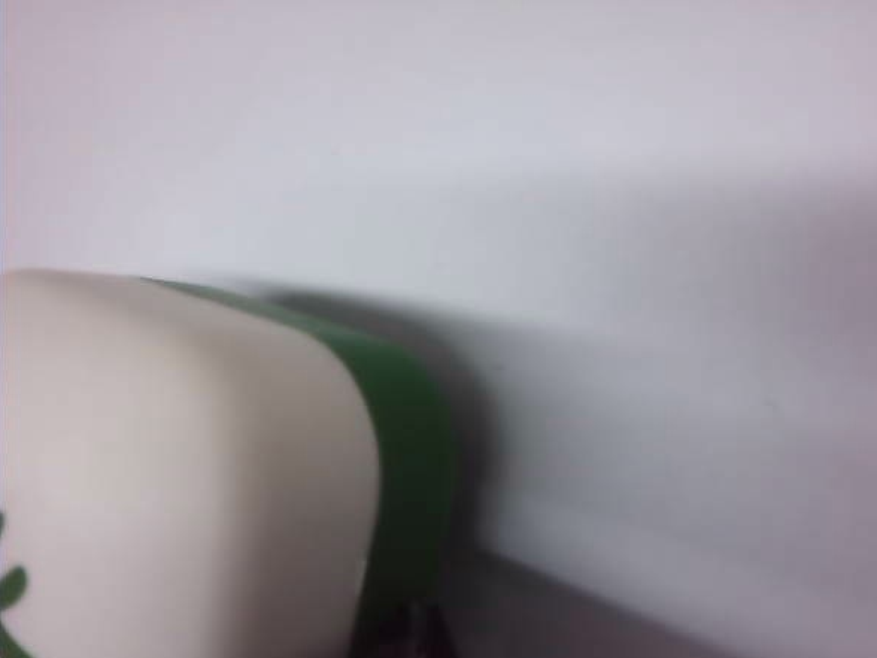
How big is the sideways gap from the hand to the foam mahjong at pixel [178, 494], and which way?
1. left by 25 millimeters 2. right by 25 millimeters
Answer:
1.
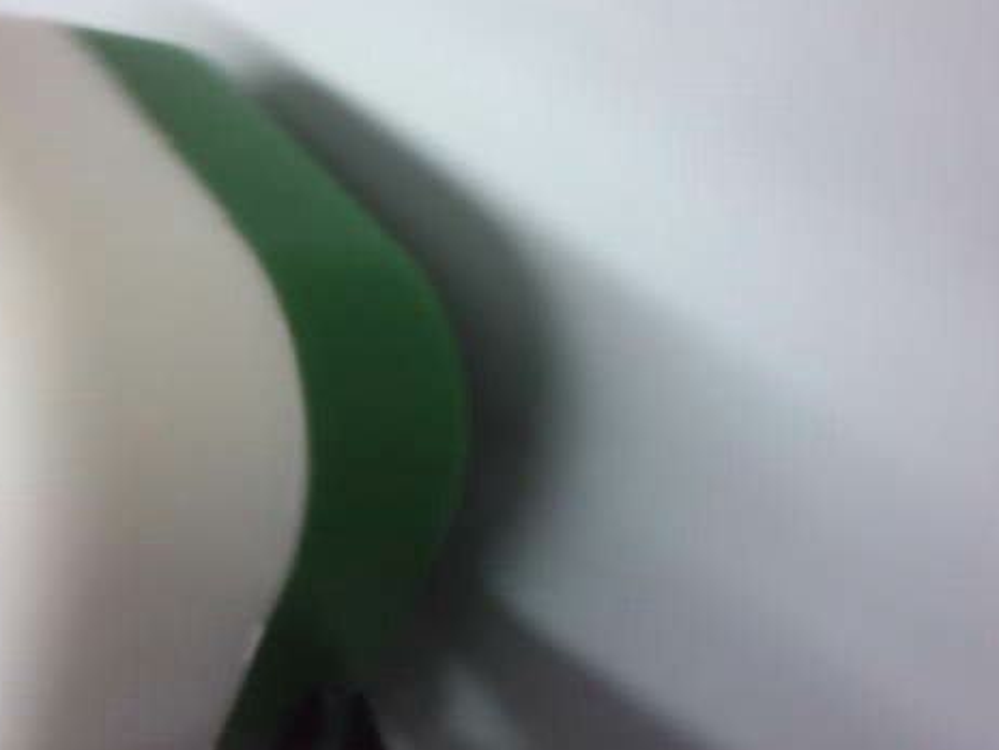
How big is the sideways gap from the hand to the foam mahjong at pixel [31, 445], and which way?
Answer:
left by 20 millimeters
